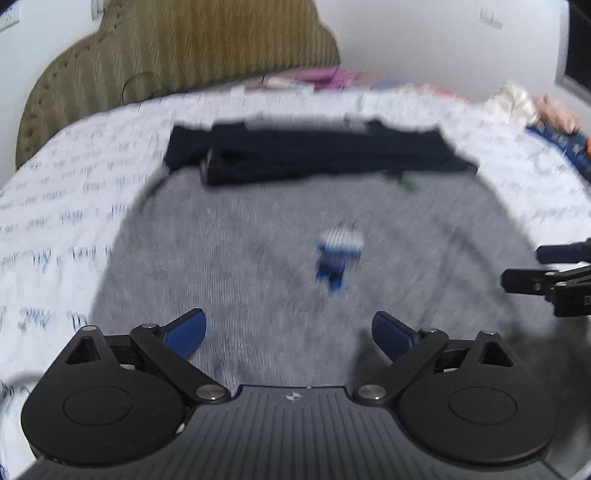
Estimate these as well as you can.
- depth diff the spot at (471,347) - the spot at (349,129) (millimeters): -314
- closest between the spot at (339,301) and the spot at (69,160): spot at (339,301)
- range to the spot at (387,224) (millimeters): 221
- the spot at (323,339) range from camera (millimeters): 144
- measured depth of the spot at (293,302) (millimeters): 161
